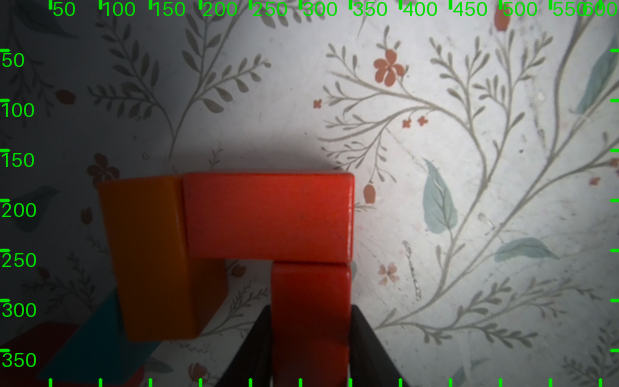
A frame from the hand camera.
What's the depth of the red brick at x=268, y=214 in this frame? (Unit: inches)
2.9

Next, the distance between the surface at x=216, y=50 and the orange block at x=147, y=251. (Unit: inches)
3.3

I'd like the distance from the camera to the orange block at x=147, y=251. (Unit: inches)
3.1

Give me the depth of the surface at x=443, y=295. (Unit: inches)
4.1

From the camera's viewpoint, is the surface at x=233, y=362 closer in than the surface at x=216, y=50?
yes

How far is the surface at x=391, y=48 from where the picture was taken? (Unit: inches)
3.6

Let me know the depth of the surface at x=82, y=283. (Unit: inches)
4.5

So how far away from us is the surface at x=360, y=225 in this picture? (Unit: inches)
4.0

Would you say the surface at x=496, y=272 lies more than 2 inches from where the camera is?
yes

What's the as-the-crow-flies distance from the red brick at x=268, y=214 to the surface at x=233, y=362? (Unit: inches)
1.7

